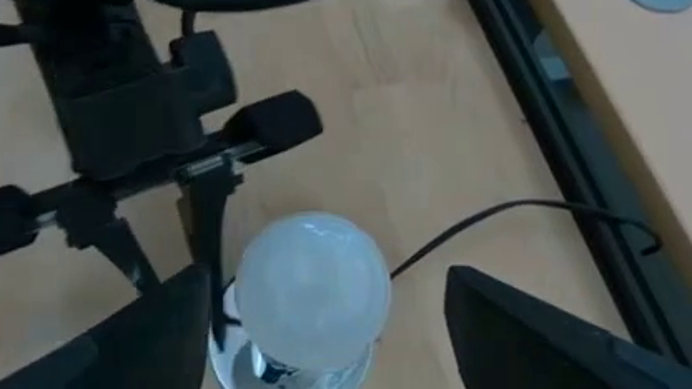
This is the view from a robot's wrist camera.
Question: What advance is still needed to bring the fingertips level with the white frosted lightbulb at (311, 276)?
[A] 4 cm [B] 2 cm [C] 8 cm
Answer: [C]

